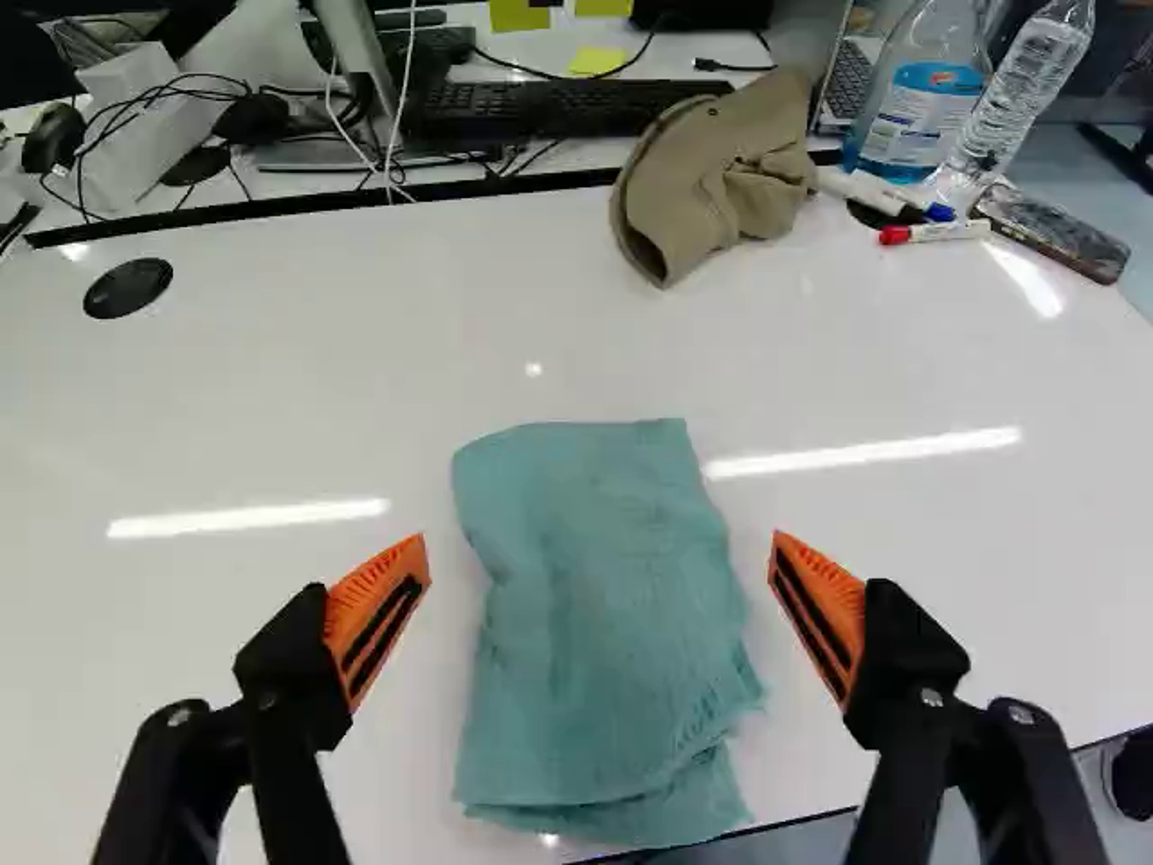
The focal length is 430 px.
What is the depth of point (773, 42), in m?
0.65
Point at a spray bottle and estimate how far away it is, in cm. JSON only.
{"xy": [919, 89], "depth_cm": 43.0}
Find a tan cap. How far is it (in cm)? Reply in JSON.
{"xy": [717, 175], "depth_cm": 44.9}
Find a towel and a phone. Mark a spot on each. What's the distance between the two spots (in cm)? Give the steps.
Towel: at (604, 629), depth ≈ 24.5 cm
Phone: at (1051, 235), depth ≈ 45.0 cm
Gap across the image ≈ 59.7 cm
Depth gap = 45.0 − 24.5 = 20.5 cm
Total distance = √(gap across the image² + depth gap²) = √(59.7² + 20.5²) = 63.1 cm
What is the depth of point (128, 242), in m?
0.46
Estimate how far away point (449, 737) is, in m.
0.24
